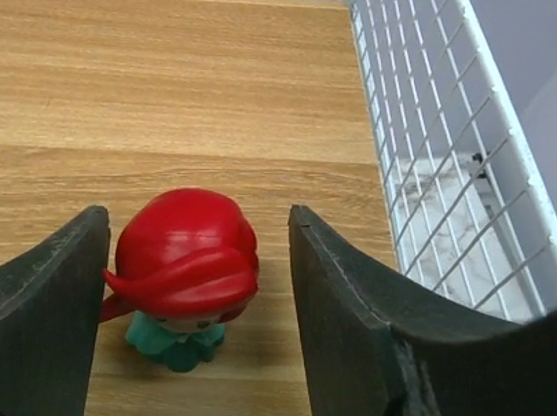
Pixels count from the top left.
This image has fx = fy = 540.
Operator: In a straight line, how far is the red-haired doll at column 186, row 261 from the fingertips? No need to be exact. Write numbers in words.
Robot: Thirty-seven millimetres
